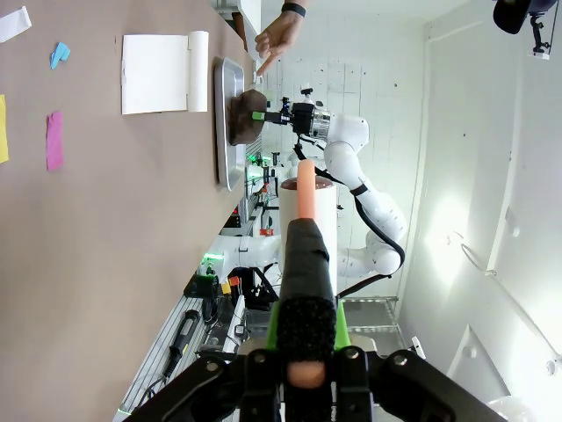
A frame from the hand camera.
Query: Straight-line distance, the spot at (434, 293) to the spot at (380, 323) (feet)?
Result: Roughly 3.8 ft.
Query: Straight-line distance, the spot at (216, 333) to the spot at (489, 253) (feet)?
Result: Roughly 7.4 ft.
Query: Straight-line distance, the spot at (437, 112) to the spot at (68, 282) (feet)?
Result: Roughly 12.5 ft.
Query: Range to the spot at (489, 253) (feet)?
Result: It's 7.4 ft away.
